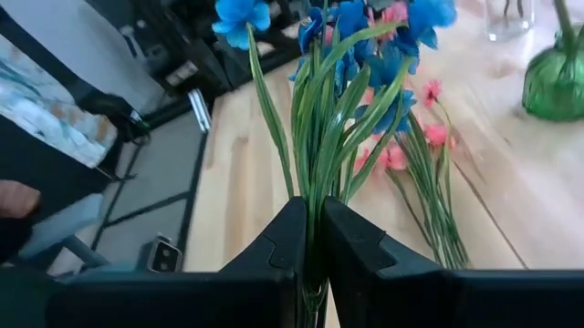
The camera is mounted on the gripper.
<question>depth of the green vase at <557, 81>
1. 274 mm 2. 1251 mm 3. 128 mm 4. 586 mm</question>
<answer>1</answer>
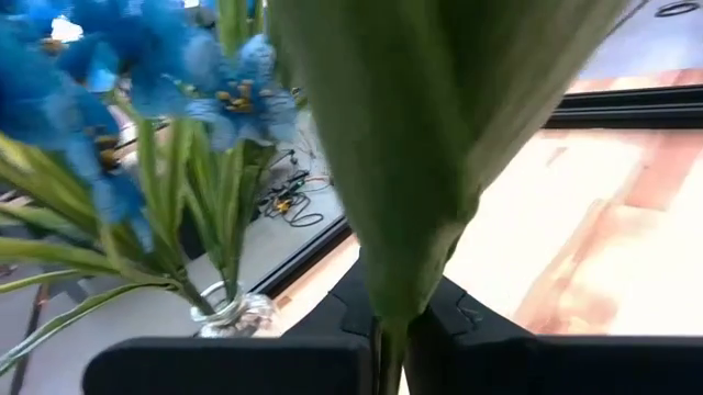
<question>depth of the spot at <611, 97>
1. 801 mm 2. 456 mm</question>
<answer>2</answer>
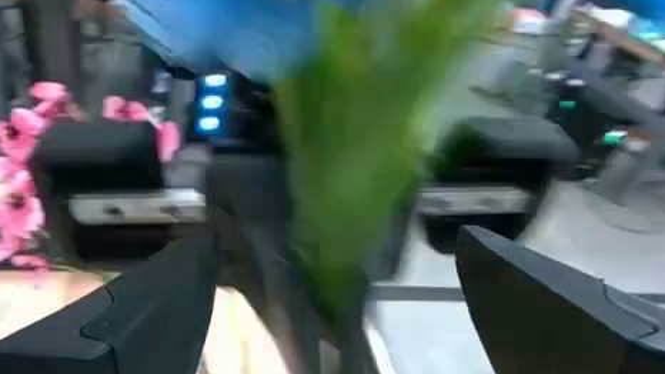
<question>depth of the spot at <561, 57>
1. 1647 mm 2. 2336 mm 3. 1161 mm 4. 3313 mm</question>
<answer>4</answer>
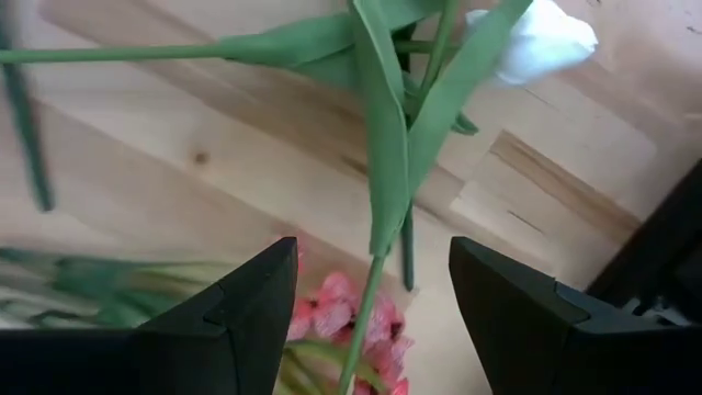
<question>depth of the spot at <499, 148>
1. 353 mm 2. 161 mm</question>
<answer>2</answer>
